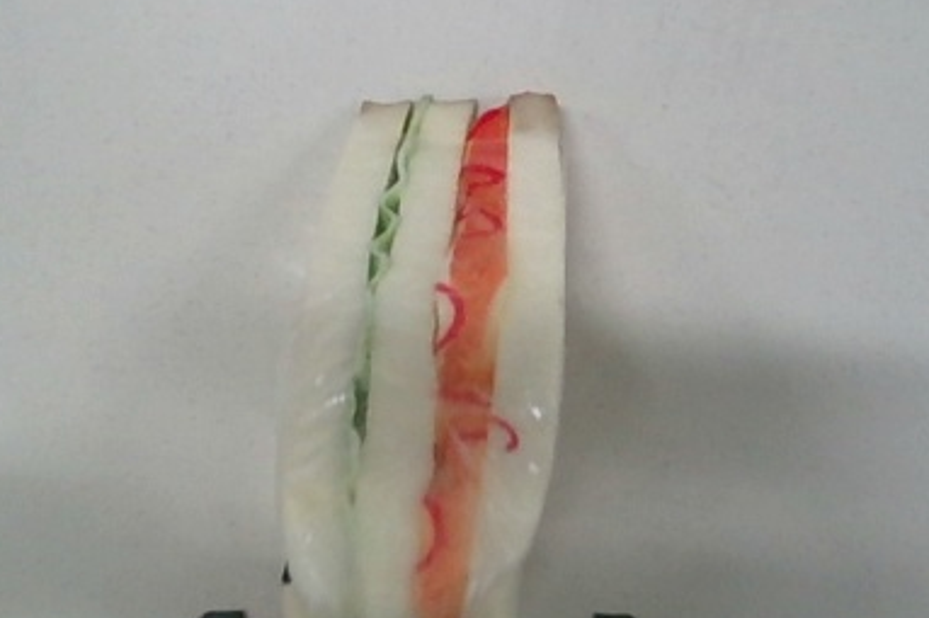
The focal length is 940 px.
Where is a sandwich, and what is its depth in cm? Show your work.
Location: (425, 461)
Edge pixels: (279, 478), (547, 498)
Apparent size = √((547 - 279)² + (498 - 478)²) = 269 px
Real size ≈ 4.6 cm
Distance = focal length · real size / apparent size = 940 · 4.6 / 269 = 16.1 cm
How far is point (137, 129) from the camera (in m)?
0.221
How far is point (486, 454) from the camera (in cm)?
16.1
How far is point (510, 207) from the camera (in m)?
0.181
